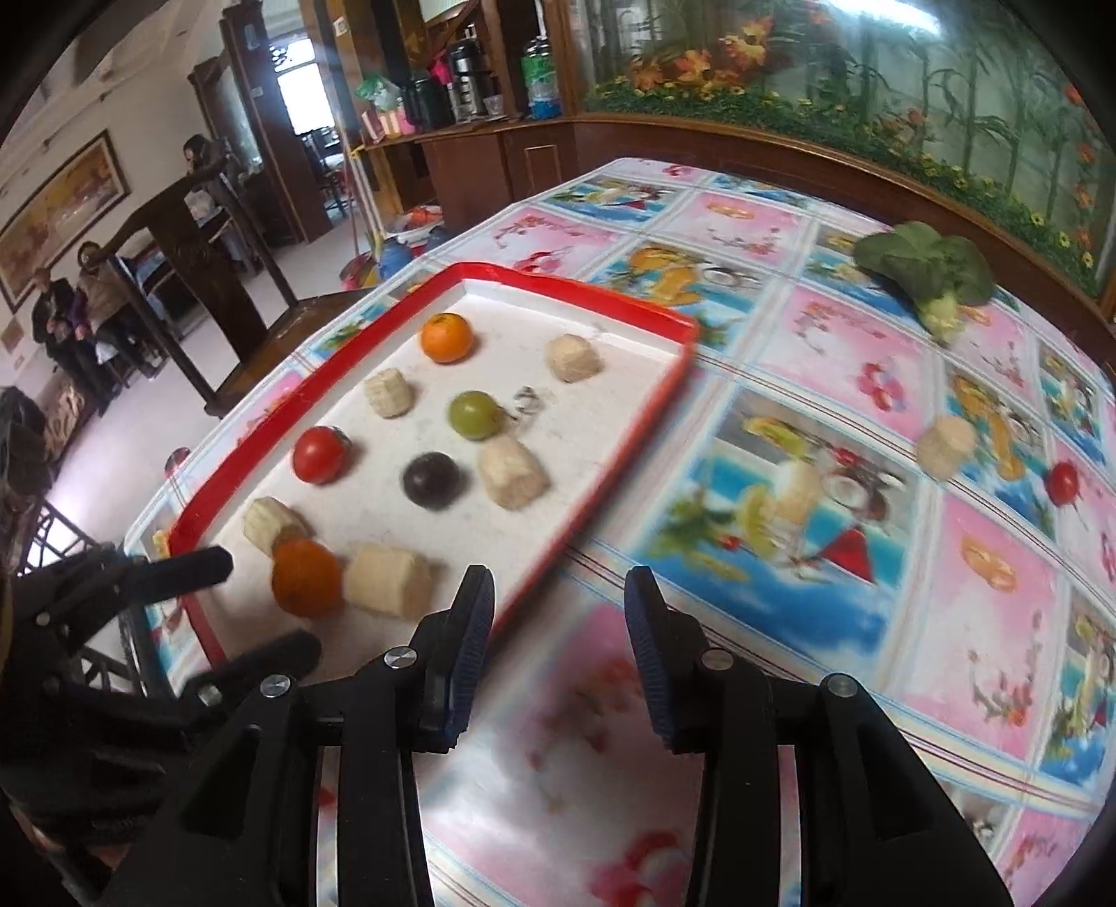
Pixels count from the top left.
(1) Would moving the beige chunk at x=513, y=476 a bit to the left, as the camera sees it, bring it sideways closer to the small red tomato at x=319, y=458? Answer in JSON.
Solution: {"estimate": "yes"}
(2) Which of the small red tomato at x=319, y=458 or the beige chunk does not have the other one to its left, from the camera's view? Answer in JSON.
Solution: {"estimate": "the small red tomato"}
